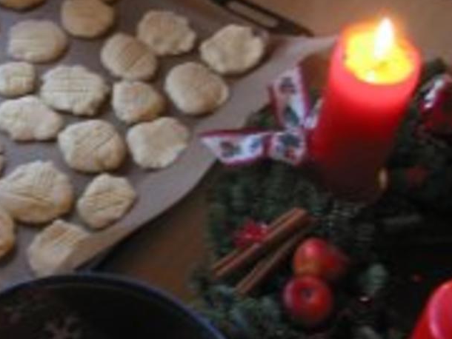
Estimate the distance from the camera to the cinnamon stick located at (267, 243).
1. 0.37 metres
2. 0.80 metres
2
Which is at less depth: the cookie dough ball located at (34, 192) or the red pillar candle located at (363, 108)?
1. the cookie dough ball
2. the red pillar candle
2
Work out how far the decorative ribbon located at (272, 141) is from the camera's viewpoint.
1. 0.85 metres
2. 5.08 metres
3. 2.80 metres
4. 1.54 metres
1
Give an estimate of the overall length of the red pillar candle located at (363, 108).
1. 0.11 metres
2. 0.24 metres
1
